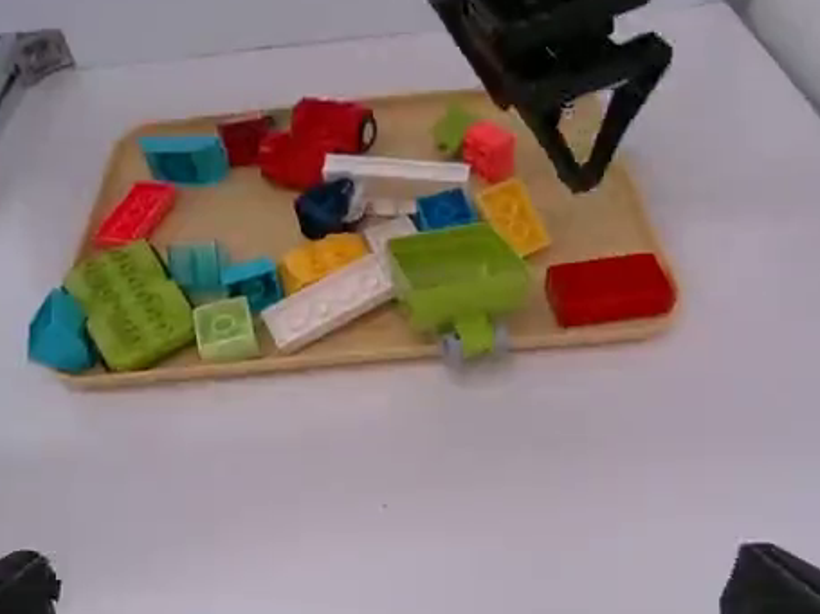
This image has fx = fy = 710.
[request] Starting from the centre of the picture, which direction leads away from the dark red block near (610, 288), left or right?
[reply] Left
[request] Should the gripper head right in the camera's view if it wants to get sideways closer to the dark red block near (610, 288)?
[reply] Yes
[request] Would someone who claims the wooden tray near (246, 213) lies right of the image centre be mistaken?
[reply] Yes
